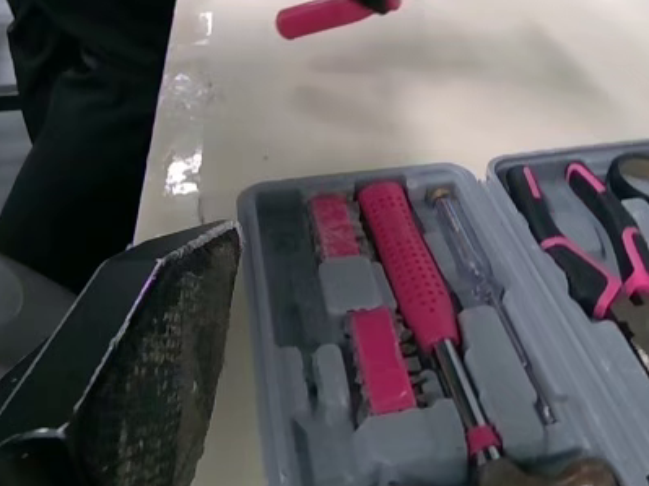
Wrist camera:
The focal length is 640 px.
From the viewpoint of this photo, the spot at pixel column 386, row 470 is 22 centimeters away.
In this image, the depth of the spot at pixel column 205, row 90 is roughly 43 centimeters.
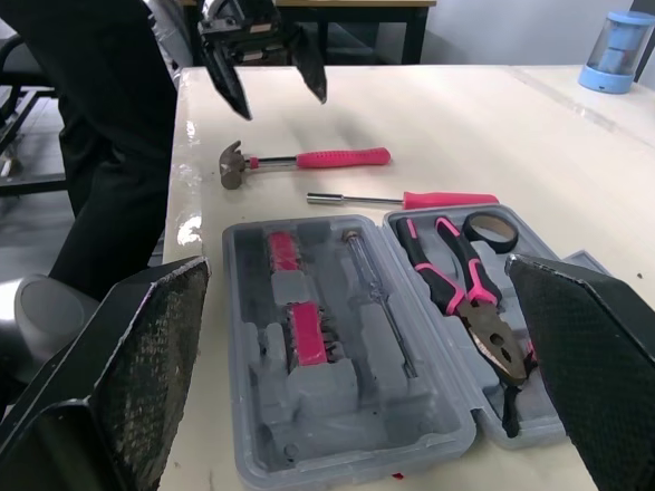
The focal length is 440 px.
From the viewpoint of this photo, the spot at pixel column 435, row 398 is 24 centimeters away.
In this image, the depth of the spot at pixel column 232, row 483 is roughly 22 centimeters.
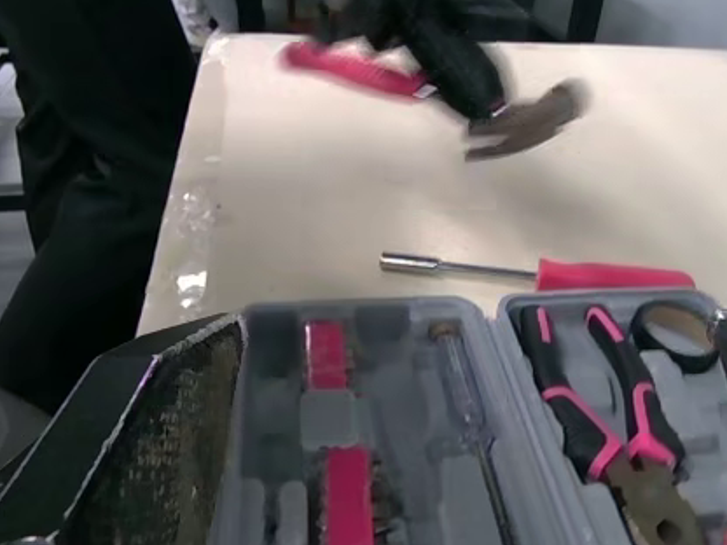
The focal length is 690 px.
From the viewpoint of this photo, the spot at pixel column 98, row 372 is 7 centimeters away.
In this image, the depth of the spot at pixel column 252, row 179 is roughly 48 centimeters.
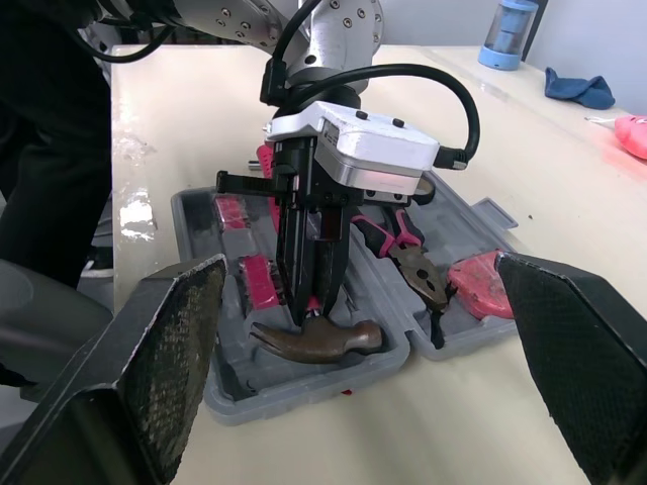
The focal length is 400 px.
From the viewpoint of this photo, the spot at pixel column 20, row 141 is 88 centimeters away.
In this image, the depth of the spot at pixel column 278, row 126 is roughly 22 centimeters.
